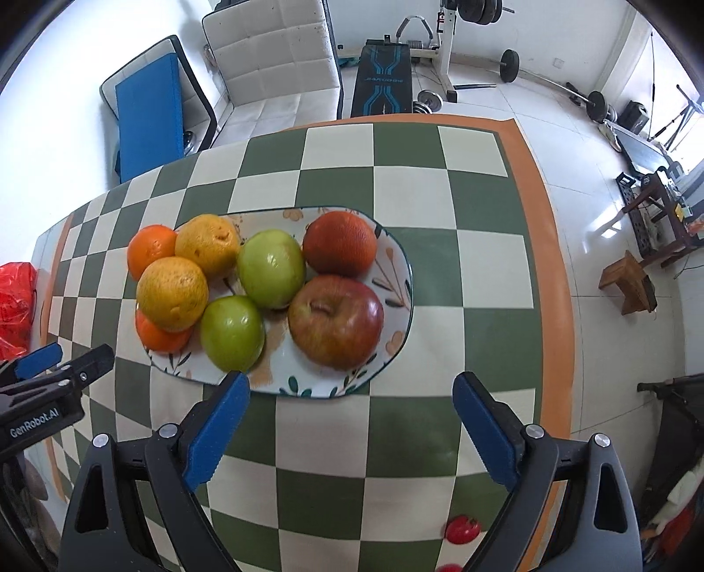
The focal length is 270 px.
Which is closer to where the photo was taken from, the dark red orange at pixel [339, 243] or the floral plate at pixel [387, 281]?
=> the dark red orange
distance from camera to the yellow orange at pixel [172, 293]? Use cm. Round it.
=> around 15 centimetres
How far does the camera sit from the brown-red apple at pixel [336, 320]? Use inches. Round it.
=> around 6 inches
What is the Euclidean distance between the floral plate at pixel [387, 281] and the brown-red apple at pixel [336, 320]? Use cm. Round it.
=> around 7 centimetres
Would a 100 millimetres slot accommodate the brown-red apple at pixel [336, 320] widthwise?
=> yes
